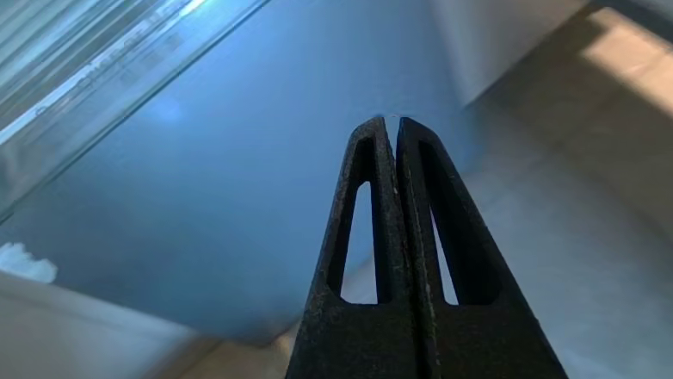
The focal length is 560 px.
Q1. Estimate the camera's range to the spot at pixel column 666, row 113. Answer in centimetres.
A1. Close to 106.6 cm.

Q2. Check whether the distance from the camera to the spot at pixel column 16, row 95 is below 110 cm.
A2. Yes

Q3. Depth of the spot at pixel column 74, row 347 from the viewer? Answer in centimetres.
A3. Somewhere near 89.6 cm.

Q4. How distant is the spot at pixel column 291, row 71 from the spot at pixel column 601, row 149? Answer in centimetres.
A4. It's about 72.5 cm.

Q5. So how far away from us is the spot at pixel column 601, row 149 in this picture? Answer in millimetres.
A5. Depth: 1086 mm.

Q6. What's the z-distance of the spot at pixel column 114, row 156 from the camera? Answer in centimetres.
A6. I'd say 58.8 cm.

